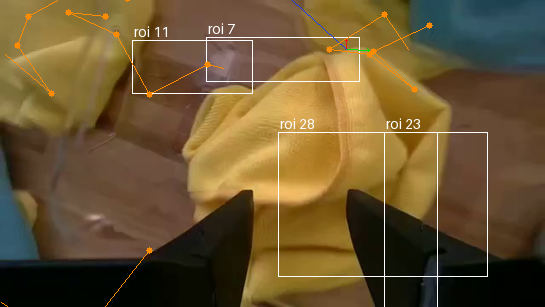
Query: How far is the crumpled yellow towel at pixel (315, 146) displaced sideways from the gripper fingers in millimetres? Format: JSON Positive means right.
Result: {"right_mm": 10}
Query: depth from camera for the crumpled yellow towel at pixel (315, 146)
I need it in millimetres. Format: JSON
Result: {"answer_mm": 151}
